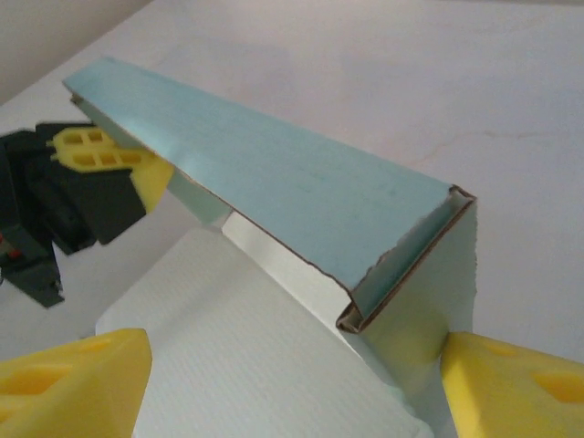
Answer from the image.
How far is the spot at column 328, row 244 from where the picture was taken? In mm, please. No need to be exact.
about 66 mm
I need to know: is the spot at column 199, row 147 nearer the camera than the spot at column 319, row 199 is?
no
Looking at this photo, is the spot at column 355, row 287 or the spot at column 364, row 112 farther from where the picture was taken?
the spot at column 364, row 112
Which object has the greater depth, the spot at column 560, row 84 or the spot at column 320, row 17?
the spot at column 320, row 17
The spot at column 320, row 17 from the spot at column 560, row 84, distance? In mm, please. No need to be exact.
about 314 mm
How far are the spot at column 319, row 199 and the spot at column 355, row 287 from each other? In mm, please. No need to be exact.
about 22 mm
